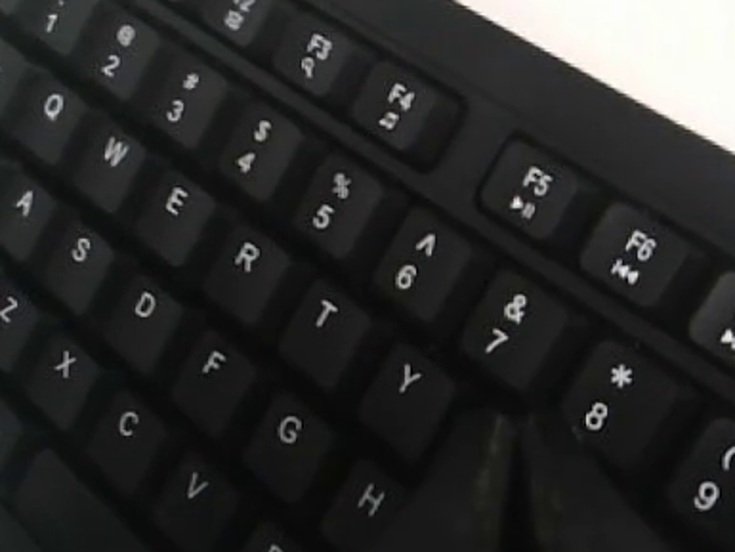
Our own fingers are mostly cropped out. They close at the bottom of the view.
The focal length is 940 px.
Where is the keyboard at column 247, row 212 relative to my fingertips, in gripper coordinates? 4.6 centimetres to the left, 2.4 centimetres up and 6.0 centimetres forward.
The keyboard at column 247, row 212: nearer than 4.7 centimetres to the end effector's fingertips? Nope.
